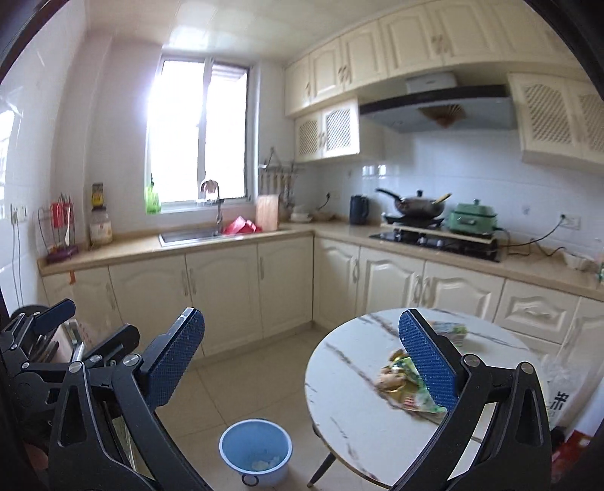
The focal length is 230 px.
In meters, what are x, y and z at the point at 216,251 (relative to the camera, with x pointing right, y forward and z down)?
(-0.436, 1.175, 0.043)

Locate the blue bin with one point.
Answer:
(256,449)

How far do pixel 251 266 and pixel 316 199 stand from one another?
118.3 centimetres

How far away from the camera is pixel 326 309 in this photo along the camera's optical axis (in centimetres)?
157.7

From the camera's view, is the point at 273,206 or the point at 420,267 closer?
the point at 420,267

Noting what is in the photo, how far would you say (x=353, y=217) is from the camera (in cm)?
179.9

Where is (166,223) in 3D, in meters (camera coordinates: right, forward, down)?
(-0.944, 1.455, -0.139)

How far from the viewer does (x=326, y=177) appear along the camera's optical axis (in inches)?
86.11

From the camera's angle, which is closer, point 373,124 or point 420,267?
point 420,267

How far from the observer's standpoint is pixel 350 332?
52.8cm

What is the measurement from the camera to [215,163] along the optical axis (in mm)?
1794

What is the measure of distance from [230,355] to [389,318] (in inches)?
44.48

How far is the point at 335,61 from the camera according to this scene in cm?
136.3

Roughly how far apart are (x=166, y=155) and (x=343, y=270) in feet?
5.168

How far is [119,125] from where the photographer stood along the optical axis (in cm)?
114.1

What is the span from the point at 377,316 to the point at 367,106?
120.7 centimetres

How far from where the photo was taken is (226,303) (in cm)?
125.9

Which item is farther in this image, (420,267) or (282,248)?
(282,248)

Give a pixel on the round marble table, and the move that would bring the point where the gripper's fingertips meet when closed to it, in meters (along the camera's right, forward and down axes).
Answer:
(339, 377), offset (0.073, 0.245, 0.211)
